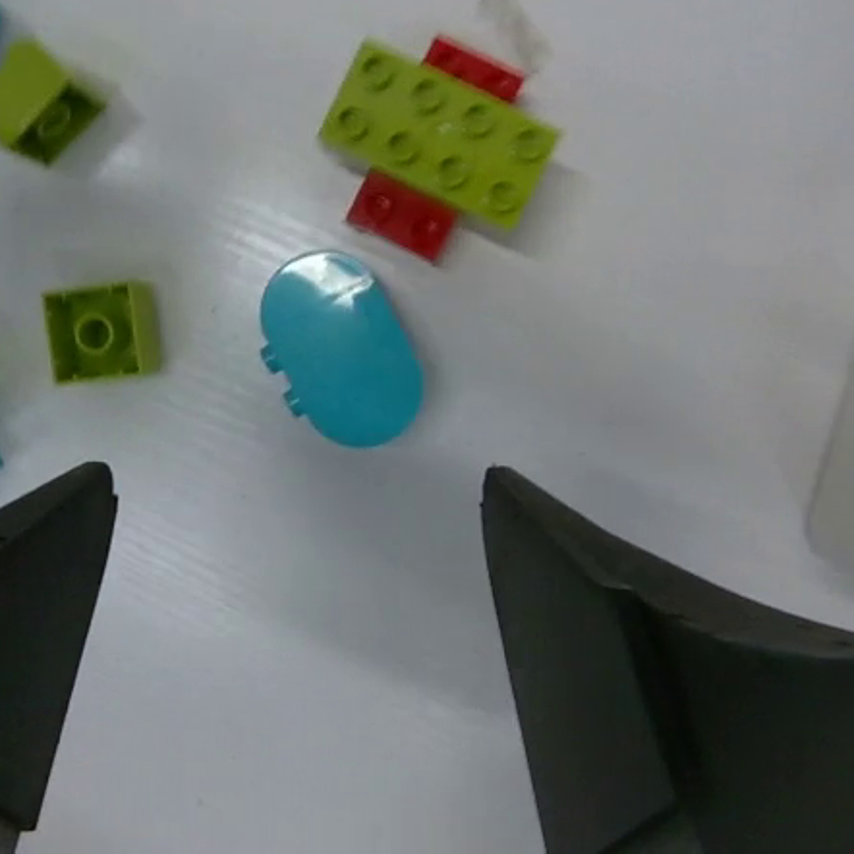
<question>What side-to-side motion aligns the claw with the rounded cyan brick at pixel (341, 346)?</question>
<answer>right: 0.010 m</answer>
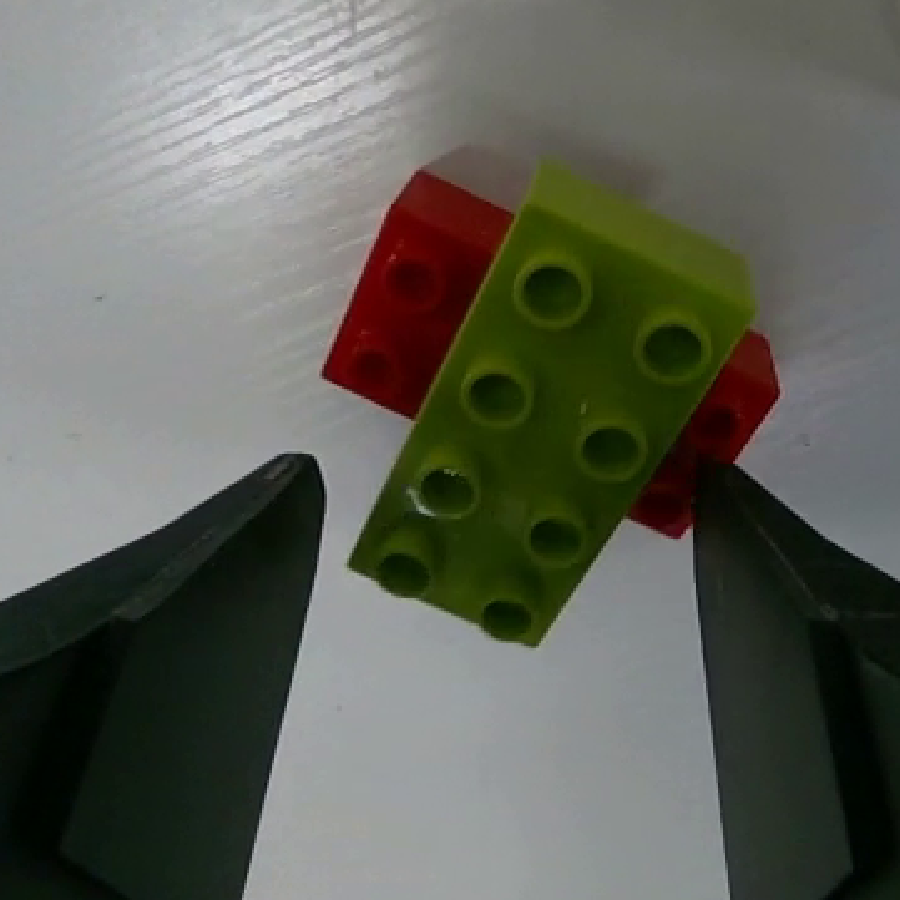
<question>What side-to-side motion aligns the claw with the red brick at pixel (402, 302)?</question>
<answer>left: 0.012 m</answer>
